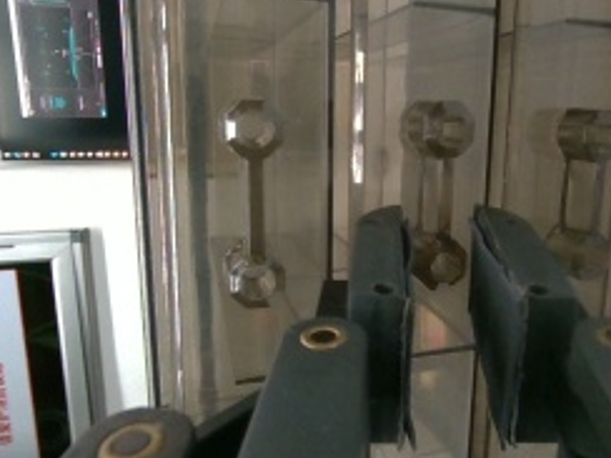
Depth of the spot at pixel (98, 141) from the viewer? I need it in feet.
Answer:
About 5.2 ft from the camera.
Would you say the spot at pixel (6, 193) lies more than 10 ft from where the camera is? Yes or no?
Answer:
no
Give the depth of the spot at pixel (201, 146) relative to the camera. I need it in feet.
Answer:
Its depth is about 0.3 ft.
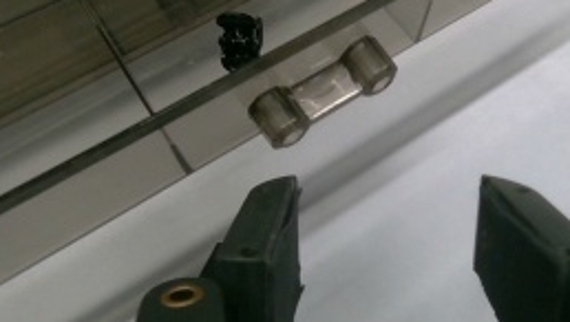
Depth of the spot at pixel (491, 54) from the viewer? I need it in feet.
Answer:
About 0.6 ft from the camera.
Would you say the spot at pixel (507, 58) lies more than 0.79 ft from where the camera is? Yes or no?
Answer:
no
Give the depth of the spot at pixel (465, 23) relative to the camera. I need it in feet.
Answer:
Its depth is about 0.6 ft.
